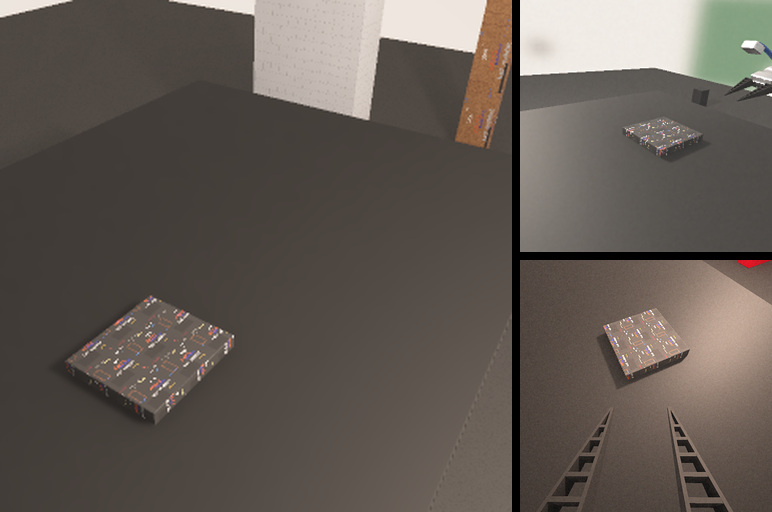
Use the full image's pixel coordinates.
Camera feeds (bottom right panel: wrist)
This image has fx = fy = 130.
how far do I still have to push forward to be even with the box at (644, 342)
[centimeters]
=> Approximately 22 cm.
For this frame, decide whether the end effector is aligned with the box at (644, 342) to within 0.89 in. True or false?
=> true
